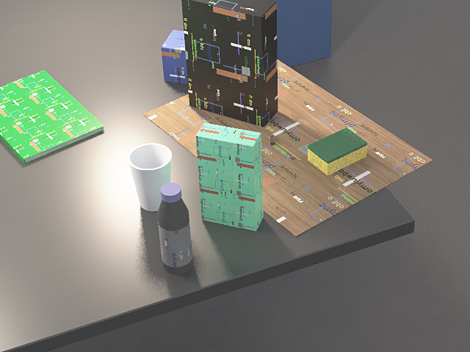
The bottle located at (174, 230) lies at roughly 5.0 ft from the camera.
The box located at (230, 176) lies at roughly 5.3 ft from the camera.
The sponge located at (337, 151) lies at roughly 5.8 ft from the camera.
Point (425, 325) lies at roughly 7.9 ft from the camera.
Point (247, 125) lies at roughly 6.2 ft from the camera.
Point (20, 174) lies at roughly 5.9 ft from the camera.
The distance between the camera and the cup located at (150, 173) comes out to 5.4 ft.
Point (175, 16) is at a depth of 7.2 ft.
